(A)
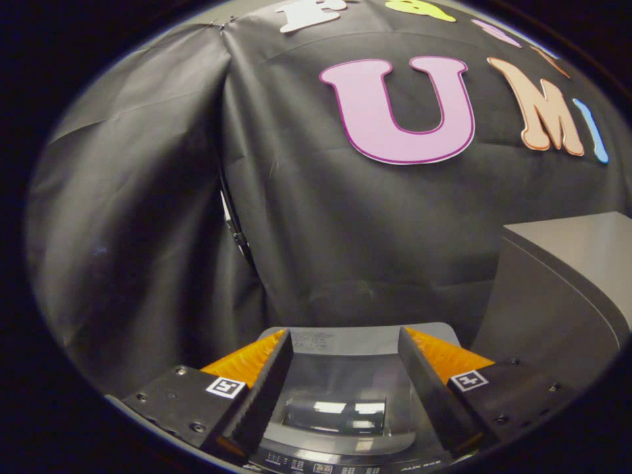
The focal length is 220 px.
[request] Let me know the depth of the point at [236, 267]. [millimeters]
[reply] 445
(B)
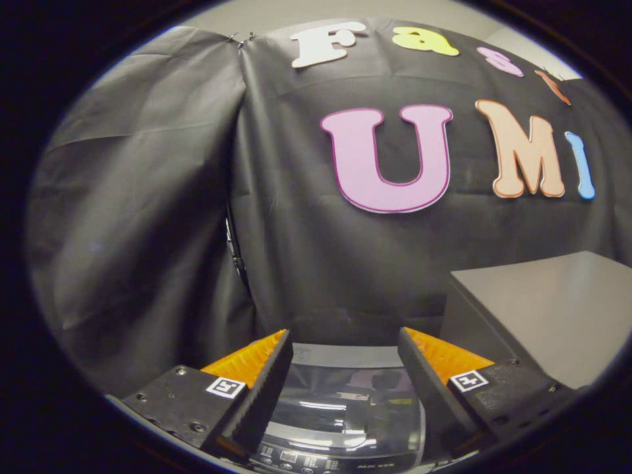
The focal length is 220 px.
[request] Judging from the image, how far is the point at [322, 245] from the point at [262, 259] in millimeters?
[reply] 167
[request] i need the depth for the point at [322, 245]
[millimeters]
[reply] 508
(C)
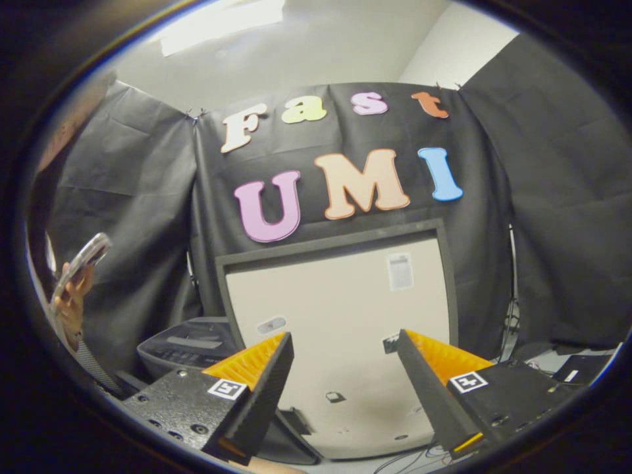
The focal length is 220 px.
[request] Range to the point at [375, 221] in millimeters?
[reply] 666
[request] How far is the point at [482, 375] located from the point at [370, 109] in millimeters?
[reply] 969
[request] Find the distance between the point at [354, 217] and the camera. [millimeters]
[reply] 678
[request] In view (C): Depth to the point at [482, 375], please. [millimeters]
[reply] 52
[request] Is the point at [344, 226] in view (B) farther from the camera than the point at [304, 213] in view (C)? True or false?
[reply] False.
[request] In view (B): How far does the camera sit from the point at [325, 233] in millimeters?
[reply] 503
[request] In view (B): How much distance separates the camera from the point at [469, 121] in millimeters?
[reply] 349
